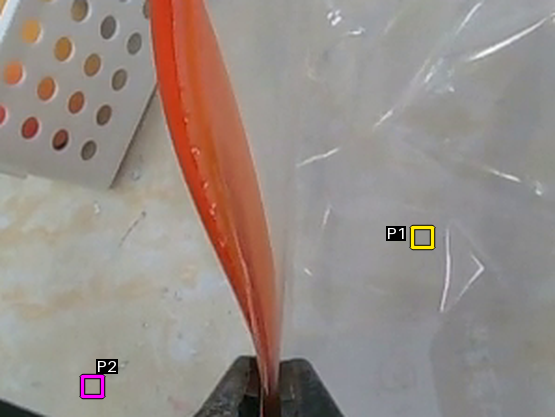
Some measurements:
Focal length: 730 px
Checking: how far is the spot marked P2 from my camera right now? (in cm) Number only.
29.4
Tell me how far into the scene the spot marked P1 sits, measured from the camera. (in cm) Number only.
24.2
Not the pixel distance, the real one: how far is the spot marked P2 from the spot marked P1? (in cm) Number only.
14.8
